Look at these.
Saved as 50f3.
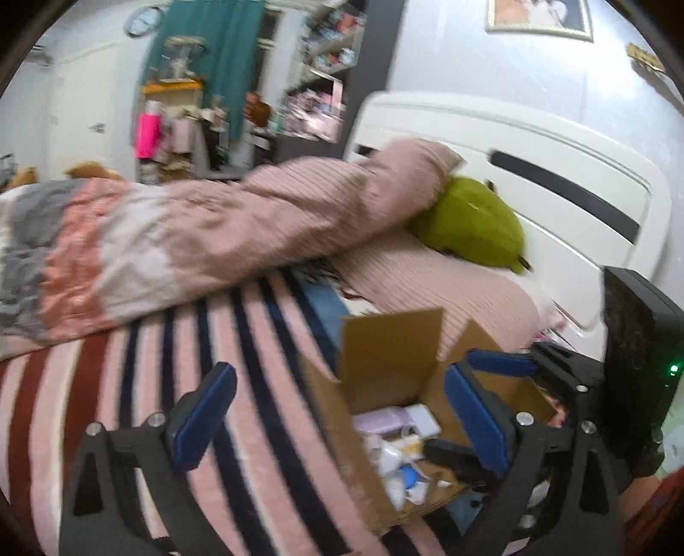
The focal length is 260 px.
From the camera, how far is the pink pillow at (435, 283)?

528 mm

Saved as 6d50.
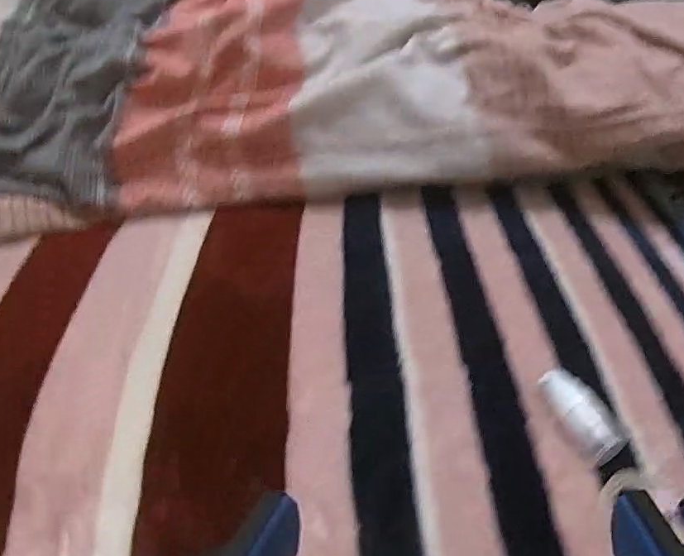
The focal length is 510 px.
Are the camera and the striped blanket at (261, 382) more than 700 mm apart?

no

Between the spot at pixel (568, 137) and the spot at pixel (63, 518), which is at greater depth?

the spot at pixel (568, 137)

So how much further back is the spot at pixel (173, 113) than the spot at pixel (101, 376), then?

119 mm

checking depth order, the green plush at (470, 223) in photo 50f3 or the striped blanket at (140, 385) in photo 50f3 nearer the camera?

the striped blanket

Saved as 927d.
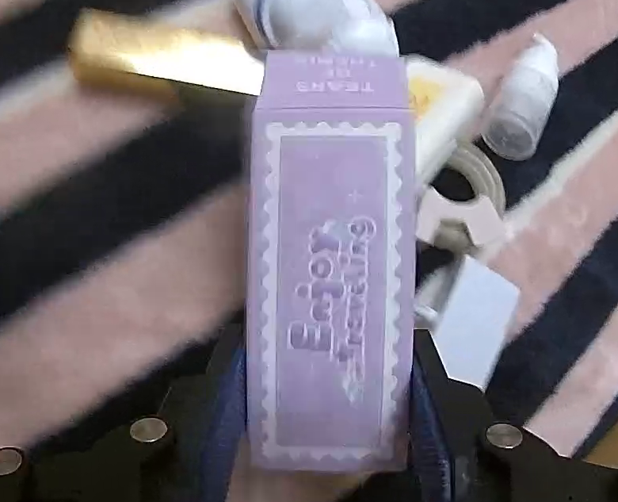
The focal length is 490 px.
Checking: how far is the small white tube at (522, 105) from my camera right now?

179 mm

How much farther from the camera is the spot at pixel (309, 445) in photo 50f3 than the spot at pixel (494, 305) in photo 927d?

121 mm

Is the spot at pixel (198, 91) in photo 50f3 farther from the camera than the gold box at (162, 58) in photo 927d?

yes

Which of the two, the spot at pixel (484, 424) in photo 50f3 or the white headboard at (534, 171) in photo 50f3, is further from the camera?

the white headboard at (534, 171) in photo 50f3

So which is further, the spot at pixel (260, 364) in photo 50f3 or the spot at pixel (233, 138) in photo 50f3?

the spot at pixel (233, 138) in photo 50f3

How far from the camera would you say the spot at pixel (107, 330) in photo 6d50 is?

301 mm

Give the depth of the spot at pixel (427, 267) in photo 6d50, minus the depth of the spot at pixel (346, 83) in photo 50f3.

-791 mm

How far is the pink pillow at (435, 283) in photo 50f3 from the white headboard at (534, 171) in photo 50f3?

488 mm

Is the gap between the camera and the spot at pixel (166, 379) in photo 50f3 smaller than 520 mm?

yes

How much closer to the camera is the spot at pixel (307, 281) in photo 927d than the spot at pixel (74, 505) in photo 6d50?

103 mm

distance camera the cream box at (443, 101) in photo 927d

160 mm

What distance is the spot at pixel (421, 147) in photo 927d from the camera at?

154 mm

